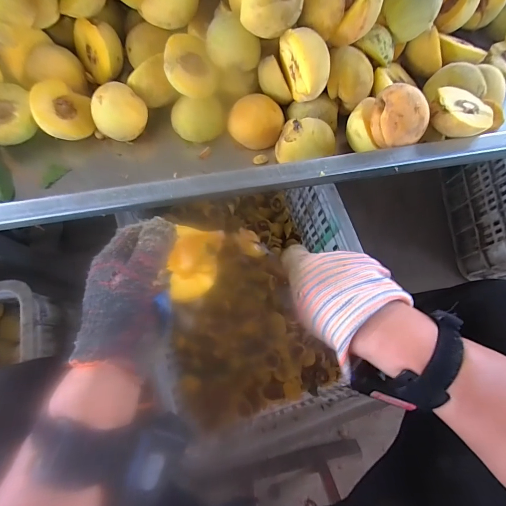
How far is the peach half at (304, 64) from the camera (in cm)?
34.6
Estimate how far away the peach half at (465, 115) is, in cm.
34.6
